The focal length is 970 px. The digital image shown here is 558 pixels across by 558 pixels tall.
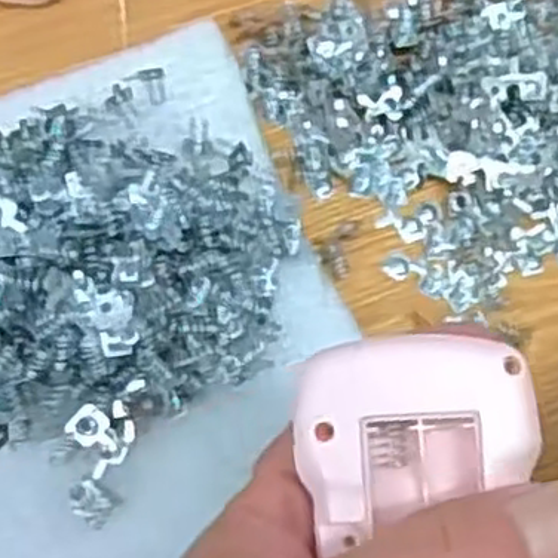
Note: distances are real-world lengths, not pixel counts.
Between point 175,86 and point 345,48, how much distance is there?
0.192 ft

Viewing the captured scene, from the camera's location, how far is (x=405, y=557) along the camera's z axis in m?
0.178

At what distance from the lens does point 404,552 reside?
0.179 m

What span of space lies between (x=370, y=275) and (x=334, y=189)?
32 mm

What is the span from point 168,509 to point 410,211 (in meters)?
0.125

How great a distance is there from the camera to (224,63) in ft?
1.087

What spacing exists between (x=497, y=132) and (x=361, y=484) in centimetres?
15.6

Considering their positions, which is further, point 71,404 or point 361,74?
point 361,74

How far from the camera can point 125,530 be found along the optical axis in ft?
0.888

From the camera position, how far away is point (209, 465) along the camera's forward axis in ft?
0.917

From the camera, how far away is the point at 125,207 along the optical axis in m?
0.287

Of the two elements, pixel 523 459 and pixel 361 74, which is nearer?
pixel 523 459

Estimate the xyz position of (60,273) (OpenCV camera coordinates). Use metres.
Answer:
(-0.062, -0.001, 0.276)

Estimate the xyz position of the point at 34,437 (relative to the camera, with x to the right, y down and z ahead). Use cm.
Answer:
(-7.0, 4.5, 27.6)

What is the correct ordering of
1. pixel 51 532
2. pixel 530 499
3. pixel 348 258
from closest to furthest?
pixel 530 499, pixel 51 532, pixel 348 258

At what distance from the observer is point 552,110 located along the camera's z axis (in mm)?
314

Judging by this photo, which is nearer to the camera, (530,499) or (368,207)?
(530,499)

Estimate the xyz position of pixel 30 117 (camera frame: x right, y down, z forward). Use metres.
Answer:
(-0.080, -0.051, 0.316)

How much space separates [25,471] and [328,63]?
0.164 meters

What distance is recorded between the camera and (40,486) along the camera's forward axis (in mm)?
275

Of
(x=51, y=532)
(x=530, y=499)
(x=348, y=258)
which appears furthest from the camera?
(x=348, y=258)

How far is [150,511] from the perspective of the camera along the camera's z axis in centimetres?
27.4

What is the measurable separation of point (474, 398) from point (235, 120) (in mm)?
153
